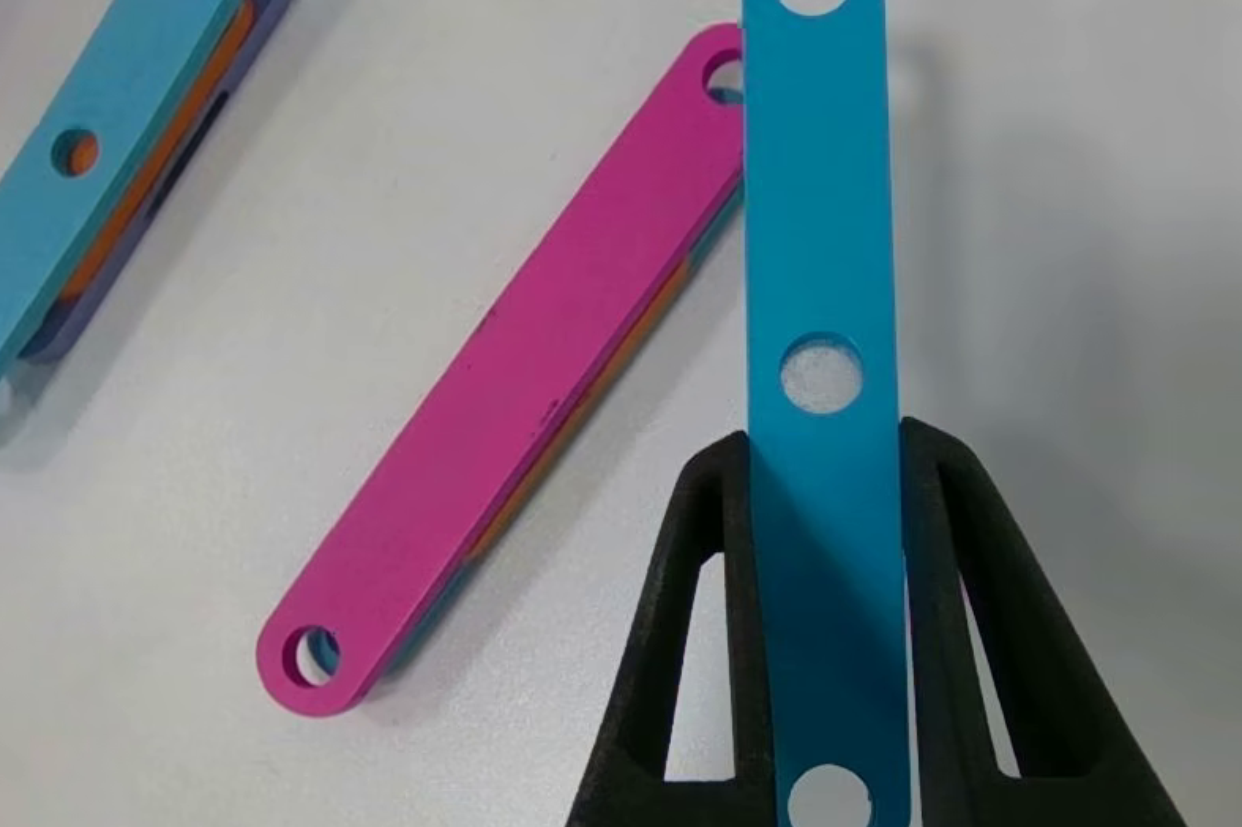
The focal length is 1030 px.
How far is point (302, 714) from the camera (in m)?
0.159
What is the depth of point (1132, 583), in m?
0.153
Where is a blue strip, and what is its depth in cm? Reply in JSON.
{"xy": [823, 401], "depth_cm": 12.7}
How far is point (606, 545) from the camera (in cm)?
16.5
